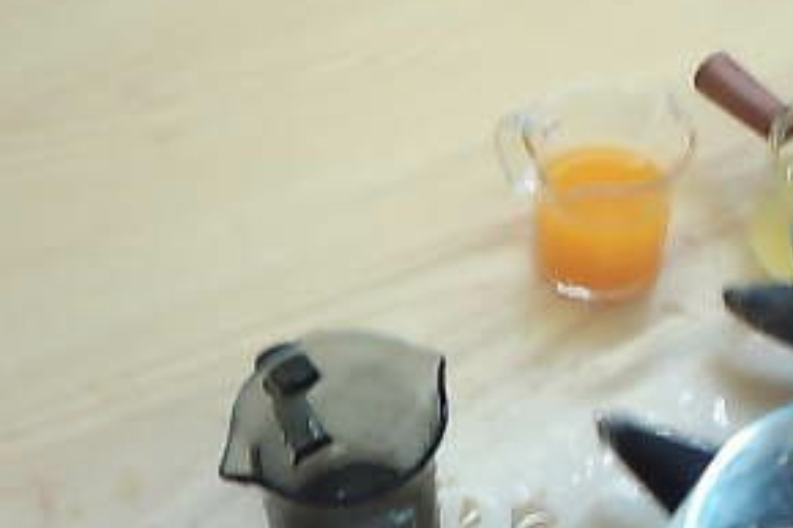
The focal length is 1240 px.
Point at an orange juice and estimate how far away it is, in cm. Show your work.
Pixel: (605, 195)
Endpoints: (602, 146), (602, 296)
Span in the image = 296 − 146 = 150 px
Real span ≈ 5.6 cm
Distance from the camera = focal length × real span / span in the image = 1240 × 5.6 / 150 = 46.3 cm
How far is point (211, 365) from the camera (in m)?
0.426
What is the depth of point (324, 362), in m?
0.367
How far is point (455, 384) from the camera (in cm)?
42.5
